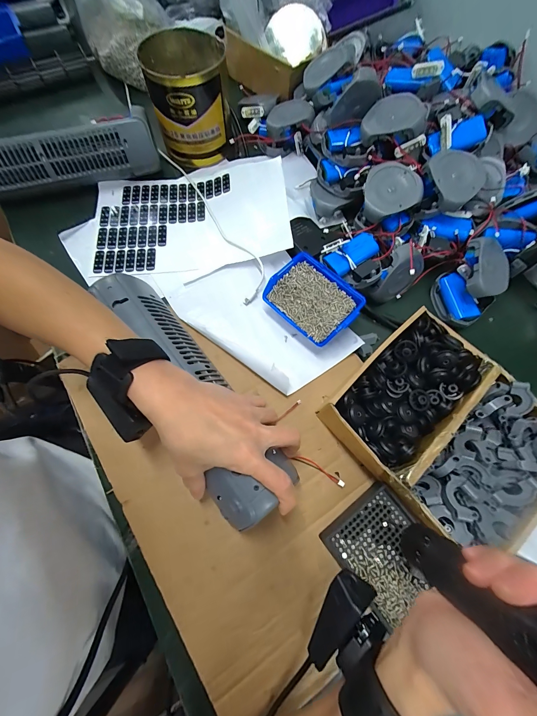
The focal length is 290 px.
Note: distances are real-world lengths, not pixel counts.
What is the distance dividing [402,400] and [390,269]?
0.165 m

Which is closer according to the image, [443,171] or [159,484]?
[159,484]

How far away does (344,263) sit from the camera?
37.2 centimetres

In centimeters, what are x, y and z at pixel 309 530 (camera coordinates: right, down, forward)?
(4.5, 18.7, 31.4)

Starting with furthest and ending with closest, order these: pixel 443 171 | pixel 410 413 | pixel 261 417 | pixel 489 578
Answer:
pixel 443 171, pixel 410 413, pixel 261 417, pixel 489 578

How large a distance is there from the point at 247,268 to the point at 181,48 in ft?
1.071

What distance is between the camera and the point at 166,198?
0.456 meters

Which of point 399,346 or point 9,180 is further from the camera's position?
point 9,180

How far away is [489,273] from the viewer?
0.369m

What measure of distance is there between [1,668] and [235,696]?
21.8 centimetres

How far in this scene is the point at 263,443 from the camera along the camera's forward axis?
0.871 ft

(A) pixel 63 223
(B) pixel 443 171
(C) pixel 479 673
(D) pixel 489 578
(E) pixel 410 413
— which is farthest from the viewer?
(A) pixel 63 223

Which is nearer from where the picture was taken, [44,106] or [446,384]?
[446,384]

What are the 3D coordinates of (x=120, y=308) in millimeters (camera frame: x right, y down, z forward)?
(-159, -53, 312)

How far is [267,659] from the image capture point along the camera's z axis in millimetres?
276

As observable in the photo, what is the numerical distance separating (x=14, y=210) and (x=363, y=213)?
52.2cm

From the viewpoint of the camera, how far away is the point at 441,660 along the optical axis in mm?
149

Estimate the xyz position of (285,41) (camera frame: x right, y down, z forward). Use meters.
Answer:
(0.029, -0.532, 0.487)

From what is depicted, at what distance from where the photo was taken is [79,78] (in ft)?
1.637

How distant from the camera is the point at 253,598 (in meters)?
0.295

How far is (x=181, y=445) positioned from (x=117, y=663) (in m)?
0.527

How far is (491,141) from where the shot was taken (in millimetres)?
420

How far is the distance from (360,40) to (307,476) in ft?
2.137
